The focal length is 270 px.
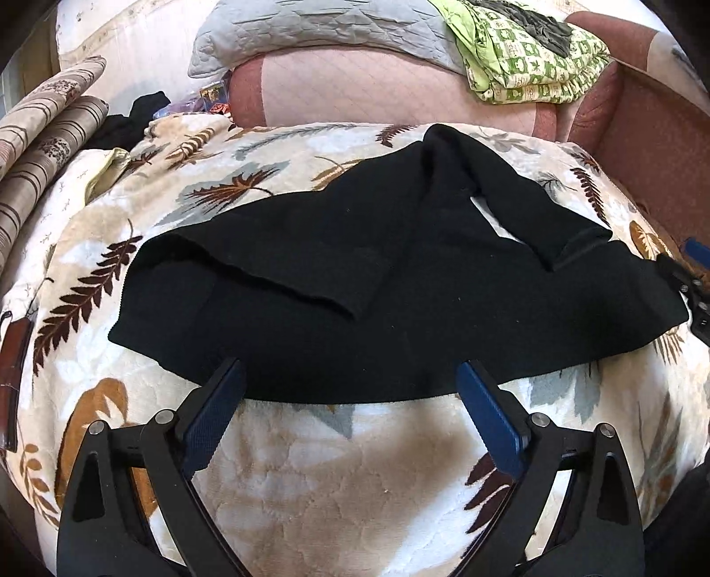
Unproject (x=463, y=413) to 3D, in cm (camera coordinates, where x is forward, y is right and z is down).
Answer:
(13.3, 6.3, 6.9)

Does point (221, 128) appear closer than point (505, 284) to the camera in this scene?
No

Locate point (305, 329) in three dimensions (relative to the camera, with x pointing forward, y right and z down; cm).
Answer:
(15.3, -2.6, 2.2)

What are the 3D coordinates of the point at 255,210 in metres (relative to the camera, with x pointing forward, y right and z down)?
(0.196, -0.074, -0.062)

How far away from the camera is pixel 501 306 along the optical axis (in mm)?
167

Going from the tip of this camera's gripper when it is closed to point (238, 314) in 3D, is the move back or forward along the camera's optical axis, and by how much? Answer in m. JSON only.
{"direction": "forward", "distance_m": 0.027}

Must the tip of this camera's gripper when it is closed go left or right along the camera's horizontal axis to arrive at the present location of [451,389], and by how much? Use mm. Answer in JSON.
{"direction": "right", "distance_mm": 56}

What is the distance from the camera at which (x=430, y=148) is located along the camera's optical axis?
0.908ft

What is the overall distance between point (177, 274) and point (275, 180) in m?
0.174

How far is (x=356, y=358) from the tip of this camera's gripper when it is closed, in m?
0.015

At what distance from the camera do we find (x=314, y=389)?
13.8 cm

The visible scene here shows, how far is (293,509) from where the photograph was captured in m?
0.101

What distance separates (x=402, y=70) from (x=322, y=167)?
34.7cm

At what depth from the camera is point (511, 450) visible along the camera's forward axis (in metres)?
0.063

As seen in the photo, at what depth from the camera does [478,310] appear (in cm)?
16.5

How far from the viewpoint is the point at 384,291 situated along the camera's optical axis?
6.67 inches

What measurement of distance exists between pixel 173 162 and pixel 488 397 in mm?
492

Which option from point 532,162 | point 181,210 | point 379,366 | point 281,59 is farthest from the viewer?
point 281,59

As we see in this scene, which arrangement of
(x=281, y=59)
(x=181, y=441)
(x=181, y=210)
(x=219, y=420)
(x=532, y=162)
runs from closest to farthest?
(x=181, y=441)
(x=219, y=420)
(x=181, y=210)
(x=532, y=162)
(x=281, y=59)

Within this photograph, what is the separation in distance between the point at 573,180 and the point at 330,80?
50.7cm

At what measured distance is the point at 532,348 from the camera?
0.489ft

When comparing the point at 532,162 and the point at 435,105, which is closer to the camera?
the point at 532,162

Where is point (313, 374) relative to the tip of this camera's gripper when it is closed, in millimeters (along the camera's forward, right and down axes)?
(10, -20, 10)

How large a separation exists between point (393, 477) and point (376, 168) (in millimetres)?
245

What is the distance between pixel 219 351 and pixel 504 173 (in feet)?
1.086

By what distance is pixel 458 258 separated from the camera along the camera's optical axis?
0.192m
